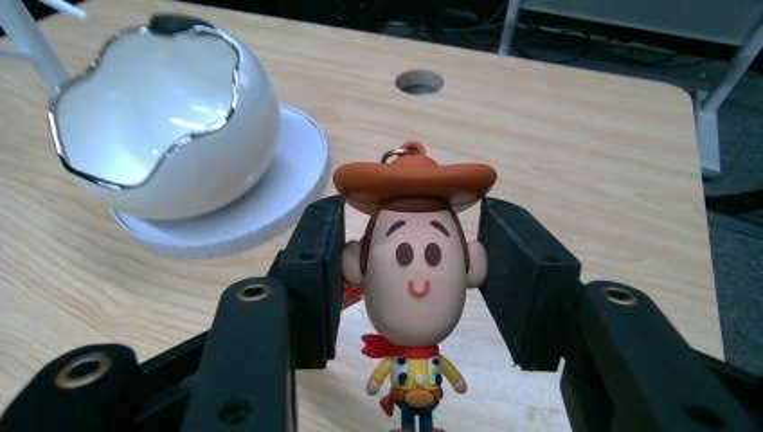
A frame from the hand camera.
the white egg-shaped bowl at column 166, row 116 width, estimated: 0.122 m
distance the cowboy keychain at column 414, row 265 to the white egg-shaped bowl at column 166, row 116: 0.283 m
